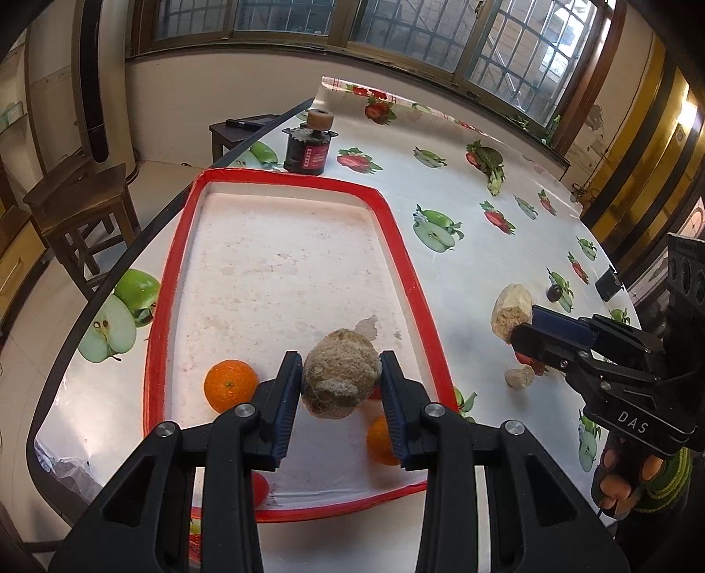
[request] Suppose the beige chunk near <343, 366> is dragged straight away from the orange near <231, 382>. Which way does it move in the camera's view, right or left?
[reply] right
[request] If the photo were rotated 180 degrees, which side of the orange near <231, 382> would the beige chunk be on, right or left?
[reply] left
